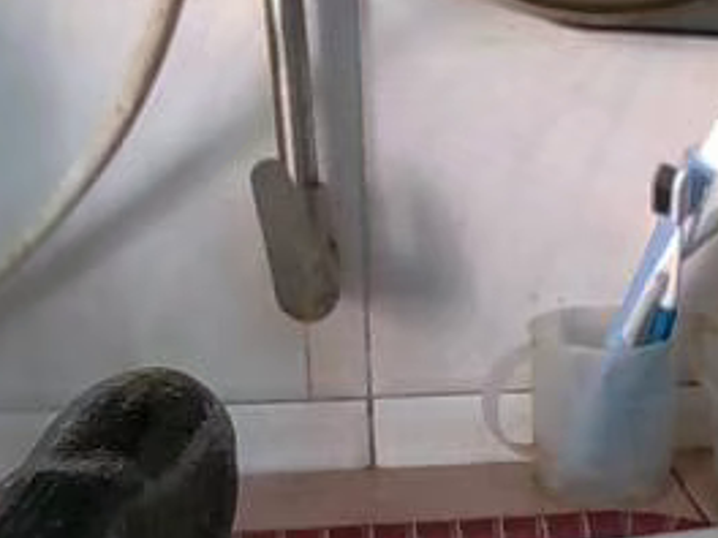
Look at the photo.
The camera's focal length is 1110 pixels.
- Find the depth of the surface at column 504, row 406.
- 21.1in from the camera.
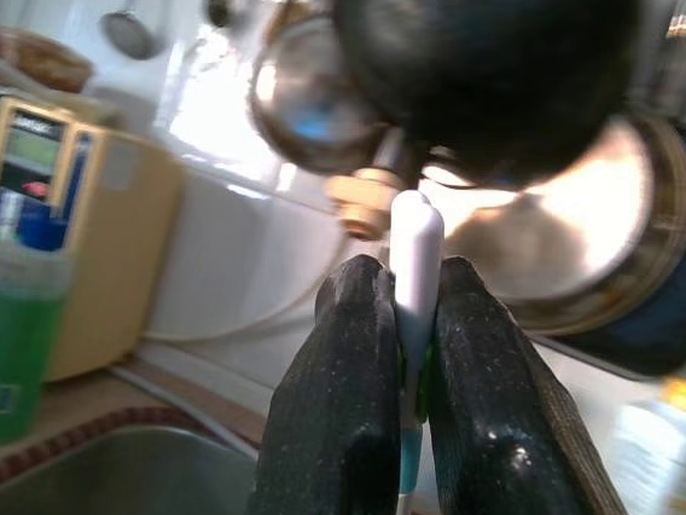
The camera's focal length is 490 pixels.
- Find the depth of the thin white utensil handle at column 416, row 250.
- 3.0in from the camera.
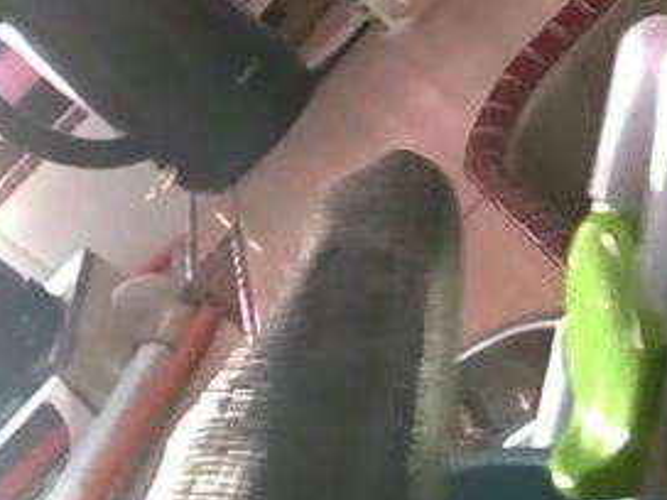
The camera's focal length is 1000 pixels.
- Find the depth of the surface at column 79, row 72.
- 31.1in from the camera.
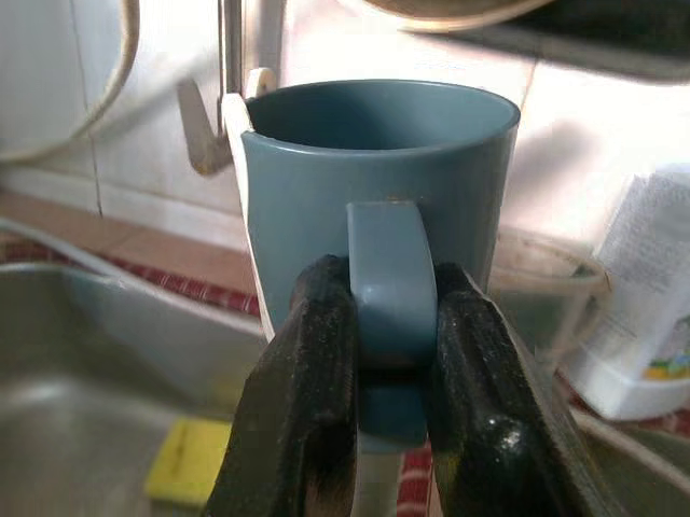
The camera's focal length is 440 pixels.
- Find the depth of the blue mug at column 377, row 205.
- 3.7in from the camera.
